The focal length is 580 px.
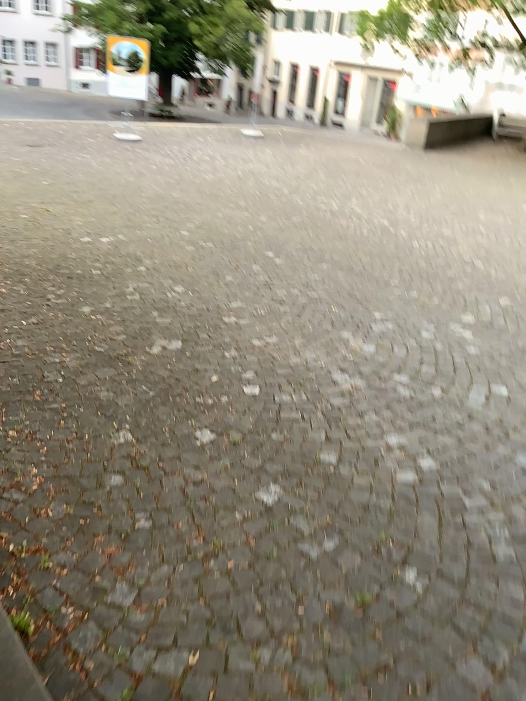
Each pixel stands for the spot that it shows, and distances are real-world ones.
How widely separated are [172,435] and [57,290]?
228 cm

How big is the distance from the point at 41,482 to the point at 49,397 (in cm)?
75

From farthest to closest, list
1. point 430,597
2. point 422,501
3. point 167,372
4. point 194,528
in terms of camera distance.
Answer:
point 167,372 → point 422,501 → point 194,528 → point 430,597

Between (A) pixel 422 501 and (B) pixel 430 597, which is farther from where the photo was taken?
(A) pixel 422 501

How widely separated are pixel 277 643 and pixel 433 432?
154 centimetres

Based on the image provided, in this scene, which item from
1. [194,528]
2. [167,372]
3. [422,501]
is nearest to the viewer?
[194,528]

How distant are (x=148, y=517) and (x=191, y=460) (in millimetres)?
421

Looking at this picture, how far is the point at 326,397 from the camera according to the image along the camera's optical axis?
3.34 meters

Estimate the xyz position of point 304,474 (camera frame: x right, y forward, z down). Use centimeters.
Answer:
(18, 268, 58)

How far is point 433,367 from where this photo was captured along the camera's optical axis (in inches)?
150

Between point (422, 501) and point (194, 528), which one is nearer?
point (194, 528)

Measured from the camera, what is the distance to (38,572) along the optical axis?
6.80ft

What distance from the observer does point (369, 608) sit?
2014 millimetres

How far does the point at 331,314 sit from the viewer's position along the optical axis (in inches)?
180

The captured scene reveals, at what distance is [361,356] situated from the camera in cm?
389

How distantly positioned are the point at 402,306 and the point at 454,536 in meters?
2.81

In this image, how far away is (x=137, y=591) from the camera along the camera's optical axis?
2.03 meters

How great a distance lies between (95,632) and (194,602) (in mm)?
330

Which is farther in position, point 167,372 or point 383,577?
point 167,372

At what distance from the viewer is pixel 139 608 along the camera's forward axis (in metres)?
1.96

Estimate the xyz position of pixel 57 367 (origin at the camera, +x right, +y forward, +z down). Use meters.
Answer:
(-1.23, 3.48, 0.11)

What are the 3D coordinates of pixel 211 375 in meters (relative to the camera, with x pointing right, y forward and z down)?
(-0.32, 3.50, 0.16)

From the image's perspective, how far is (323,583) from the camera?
2104 millimetres
